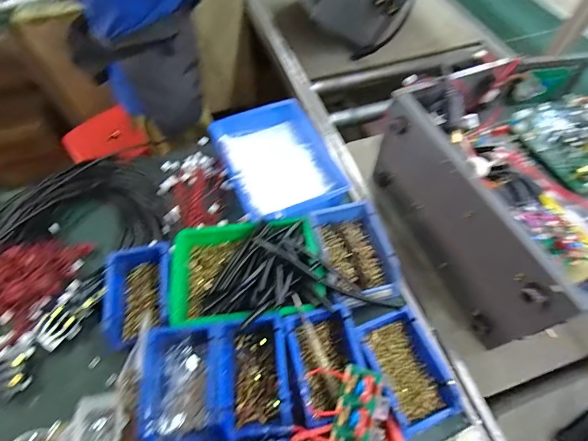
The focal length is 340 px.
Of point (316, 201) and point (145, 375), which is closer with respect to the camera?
point (145, 375)

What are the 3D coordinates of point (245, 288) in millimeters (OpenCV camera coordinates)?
(-79, 111, 553)

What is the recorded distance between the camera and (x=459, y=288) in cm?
60.3

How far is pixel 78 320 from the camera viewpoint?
1.916 feet

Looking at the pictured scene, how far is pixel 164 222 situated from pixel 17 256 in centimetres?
24.7

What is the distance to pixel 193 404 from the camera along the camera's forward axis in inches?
20.27

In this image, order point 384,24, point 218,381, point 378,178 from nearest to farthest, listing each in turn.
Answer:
point 218,381, point 378,178, point 384,24

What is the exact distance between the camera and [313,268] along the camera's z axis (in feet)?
1.857

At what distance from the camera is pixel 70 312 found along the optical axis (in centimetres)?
58.8

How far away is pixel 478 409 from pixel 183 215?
633 mm

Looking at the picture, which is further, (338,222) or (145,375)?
(338,222)

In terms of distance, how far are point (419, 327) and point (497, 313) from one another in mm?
148

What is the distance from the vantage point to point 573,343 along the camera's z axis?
58.7 centimetres

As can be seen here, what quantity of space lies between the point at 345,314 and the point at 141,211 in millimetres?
474

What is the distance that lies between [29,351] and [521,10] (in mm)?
1794

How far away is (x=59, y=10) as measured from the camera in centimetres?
114.1

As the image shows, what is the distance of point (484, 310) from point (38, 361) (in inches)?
29.36

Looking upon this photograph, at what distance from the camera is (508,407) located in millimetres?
548

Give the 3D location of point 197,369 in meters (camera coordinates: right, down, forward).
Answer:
(-0.153, 0.235, 0.537)

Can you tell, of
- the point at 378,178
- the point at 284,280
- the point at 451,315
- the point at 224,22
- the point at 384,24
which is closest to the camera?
the point at 284,280

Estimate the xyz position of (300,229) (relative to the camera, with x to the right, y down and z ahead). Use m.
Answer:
(0.012, 0.016, 0.610)

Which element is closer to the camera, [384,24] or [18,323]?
[18,323]

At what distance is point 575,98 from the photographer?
2.147 ft
